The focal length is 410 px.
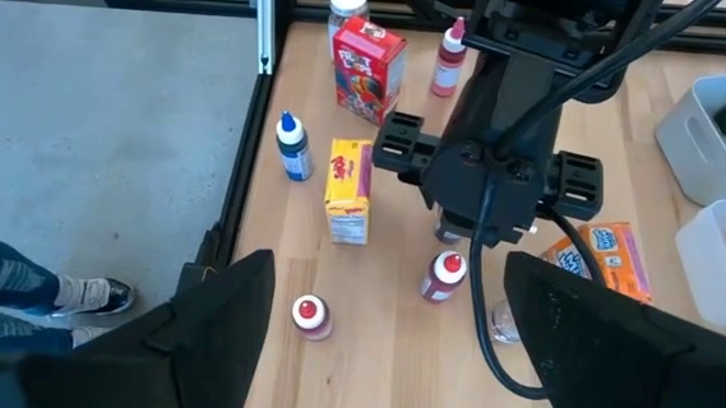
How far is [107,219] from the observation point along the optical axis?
4.580ft

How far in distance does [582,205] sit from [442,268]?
13.8 centimetres

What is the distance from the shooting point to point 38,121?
155.0cm

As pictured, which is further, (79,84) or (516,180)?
(79,84)

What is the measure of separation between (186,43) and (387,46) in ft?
5.126

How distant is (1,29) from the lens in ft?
5.693

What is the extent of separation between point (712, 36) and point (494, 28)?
0.606 meters

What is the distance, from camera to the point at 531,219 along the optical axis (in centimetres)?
22.7

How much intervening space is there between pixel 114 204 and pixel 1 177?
0.445 metres

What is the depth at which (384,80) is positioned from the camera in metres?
0.470

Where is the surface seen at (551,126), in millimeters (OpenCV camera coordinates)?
(93, -38, 205)

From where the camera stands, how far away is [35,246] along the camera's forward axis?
4.440ft

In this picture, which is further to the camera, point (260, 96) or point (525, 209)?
point (260, 96)

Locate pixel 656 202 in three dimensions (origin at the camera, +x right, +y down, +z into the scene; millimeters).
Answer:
(360, -2, 511)

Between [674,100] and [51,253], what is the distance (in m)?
1.681

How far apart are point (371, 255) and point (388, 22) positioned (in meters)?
0.360

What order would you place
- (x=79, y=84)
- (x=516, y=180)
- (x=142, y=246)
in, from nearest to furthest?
1. (x=516, y=180)
2. (x=142, y=246)
3. (x=79, y=84)

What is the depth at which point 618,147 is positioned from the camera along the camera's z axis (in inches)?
21.39

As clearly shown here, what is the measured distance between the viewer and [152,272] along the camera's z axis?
1.329 metres

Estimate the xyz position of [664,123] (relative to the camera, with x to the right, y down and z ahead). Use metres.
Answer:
(0.381, -0.103, 0.527)

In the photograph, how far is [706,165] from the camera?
475 mm

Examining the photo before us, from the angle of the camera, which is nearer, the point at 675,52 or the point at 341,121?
the point at 341,121

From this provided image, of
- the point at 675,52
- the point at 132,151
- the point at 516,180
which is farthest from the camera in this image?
the point at 132,151
